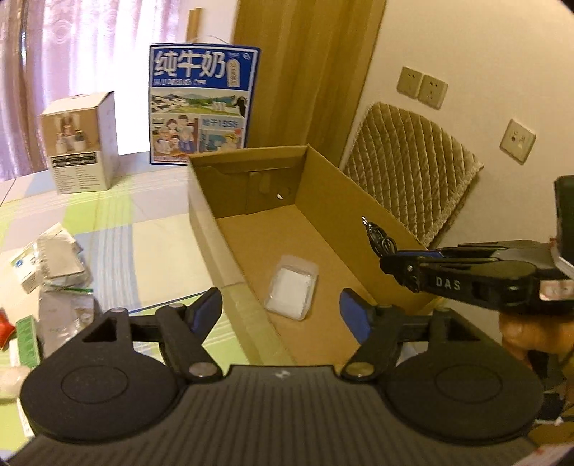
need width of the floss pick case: 6.0cm
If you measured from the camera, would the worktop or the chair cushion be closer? the worktop
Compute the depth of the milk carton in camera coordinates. 46.9cm
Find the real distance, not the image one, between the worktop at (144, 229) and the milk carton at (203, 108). 26.0cm
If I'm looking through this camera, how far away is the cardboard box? 41.7cm
